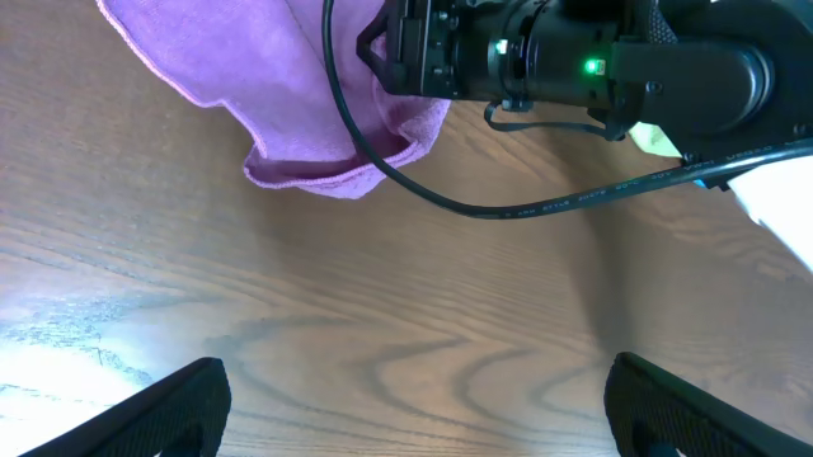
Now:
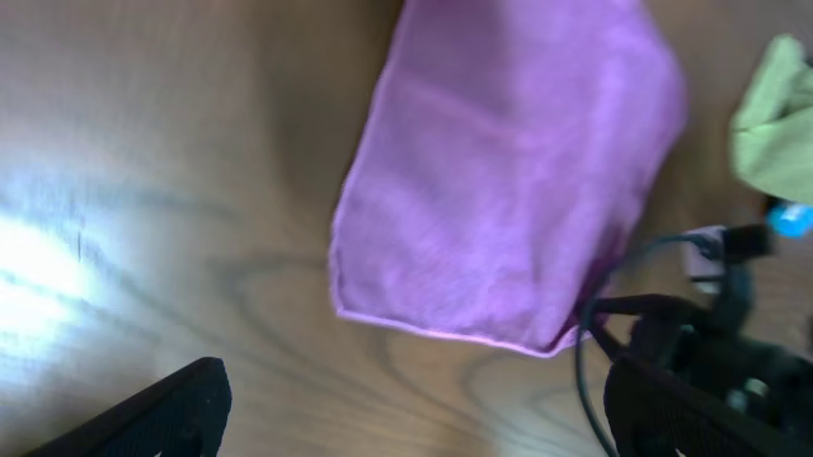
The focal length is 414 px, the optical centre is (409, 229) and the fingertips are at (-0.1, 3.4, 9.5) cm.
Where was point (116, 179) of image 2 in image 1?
[120, 297]
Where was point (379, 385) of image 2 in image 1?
[383, 415]
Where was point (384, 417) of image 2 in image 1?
[396, 444]
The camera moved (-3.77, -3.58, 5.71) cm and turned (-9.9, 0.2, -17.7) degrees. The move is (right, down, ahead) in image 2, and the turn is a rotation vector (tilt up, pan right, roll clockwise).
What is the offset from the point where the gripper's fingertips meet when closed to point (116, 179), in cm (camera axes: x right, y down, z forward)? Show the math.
Match in image 1: (120, 297)
Lens distortion: small
With the camera's turn undone = (120, 297) rotated by (9.9, -0.2, 17.7) degrees = (120, 134)
Parallax in y = 134 - 179 = -45 px
Pixels from centre = 134 - 229 = -95 px
Depth = (focal length × move down - pixels from centre × move ahead) / parallax = (414 × (-3.58) - (-95) × 5.71) / (-45) = (-1482.12 - (-542.45)) / (-45) = -939.67 / (-45) = 20.9 cm
Right of the camera ≈ -15.0 cm
Down from the camera ≈ -2.5 cm
From the fingertips = (right, down, depth) - fingertips = (-15.0, -2.5, 20.9) - (-0.1, 3.4, 9.5) = (-14.9, -5.9, 11.4) cm
Between the fingers? no
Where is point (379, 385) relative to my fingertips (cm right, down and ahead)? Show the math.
Match in image 1: (383, 415)
Lens distortion: small
With the camera's turn undone = (383, 415) rotated by (9.9, -0.2, 17.7) degrees = (341, 320)
Parallax in y = 320 - 385 = -65 px
Pixels from centre = 320 - 229 = 91 px
Depth = (focal length × move down - pixels from centre × move ahead) / parallax = (414 × (-3.58) - 91 × 5.71) / (-65) = (-1482.12 - 519.61) / (-65) = -2001.73 / (-65) = 30.8 cm
Right of the camera = (x - centre x) × depth / focal length = (379 - 409) × 30.8 / 414 = -2.2 cm
Down from the camera = (y - centre y) × depth / focal length = (385 - 229) × 30.8 / 414 = 11.6 cm
From the fingertips = (right, down, depth) - fingertips = (-2.2, 11.6, 30.8) - (-0.1, 3.4, 9.5) = (-2.1, 8.2, 21.3) cm
Between the fingers? no
